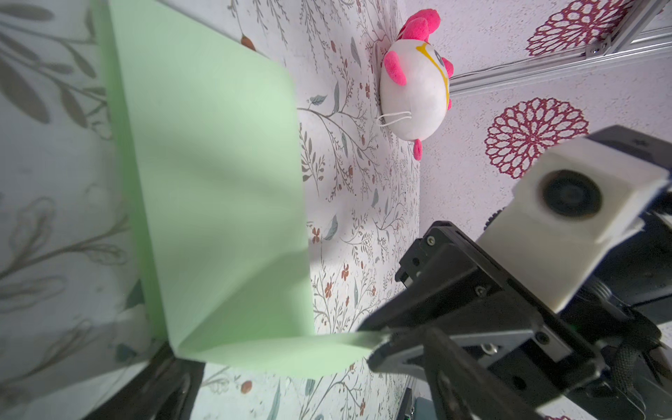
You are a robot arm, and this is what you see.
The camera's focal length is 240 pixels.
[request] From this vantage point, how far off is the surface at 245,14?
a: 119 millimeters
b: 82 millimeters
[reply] a: 119 millimeters
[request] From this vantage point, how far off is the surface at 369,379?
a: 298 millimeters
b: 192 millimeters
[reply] a: 298 millimeters
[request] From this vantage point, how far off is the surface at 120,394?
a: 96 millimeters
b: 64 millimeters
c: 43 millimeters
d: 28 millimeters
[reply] b: 64 millimeters
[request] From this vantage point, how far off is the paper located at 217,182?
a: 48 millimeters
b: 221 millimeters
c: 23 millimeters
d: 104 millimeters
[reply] d: 104 millimeters
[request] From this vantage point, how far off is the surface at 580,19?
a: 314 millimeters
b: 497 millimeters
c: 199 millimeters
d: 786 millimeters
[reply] b: 497 millimeters
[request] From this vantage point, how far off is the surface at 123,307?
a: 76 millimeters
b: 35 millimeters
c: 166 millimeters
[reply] a: 76 millimeters
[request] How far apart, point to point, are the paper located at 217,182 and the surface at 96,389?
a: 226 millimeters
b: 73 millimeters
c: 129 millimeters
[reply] b: 73 millimeters
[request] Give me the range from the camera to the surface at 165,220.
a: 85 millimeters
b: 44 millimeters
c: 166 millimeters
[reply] a: 85 millimeters
